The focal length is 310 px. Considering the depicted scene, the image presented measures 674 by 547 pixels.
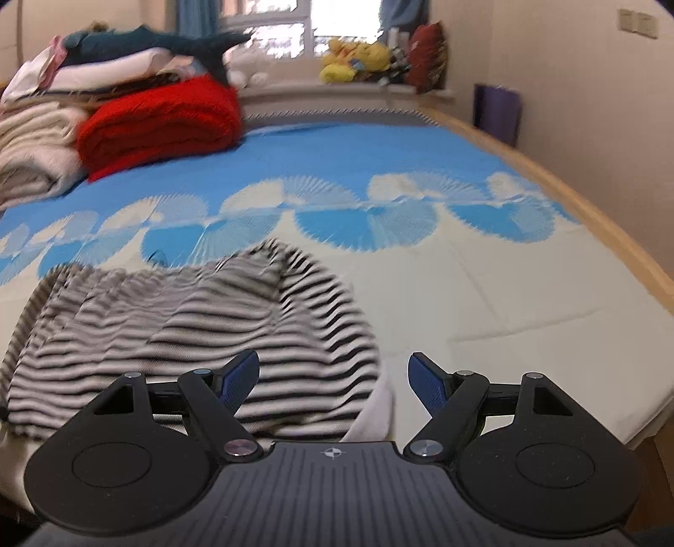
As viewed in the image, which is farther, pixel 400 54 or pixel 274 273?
pixel 400 54

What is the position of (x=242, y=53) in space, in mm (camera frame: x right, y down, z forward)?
(-423, -1052, 1116)

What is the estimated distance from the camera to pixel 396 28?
137.0cm

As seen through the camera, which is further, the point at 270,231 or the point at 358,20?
the point at 358,20

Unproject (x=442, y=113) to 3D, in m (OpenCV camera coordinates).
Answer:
(0.468, -0.746, 1.190)

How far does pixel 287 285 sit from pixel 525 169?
0.74 metres

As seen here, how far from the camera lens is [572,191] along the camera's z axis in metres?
0.60

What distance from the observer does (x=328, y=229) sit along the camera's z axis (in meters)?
0.51

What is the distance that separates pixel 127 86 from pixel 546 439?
3.977 feet

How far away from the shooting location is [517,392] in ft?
0.26

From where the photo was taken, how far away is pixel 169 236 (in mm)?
516

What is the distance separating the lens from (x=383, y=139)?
36.58 inches

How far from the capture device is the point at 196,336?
26.3 cm

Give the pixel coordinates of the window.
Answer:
(303,25)

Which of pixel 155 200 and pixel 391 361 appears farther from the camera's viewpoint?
pixel 155 200

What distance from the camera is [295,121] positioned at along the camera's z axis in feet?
3.68

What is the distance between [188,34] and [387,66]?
3.878 ft

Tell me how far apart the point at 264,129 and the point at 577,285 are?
104.9 cm
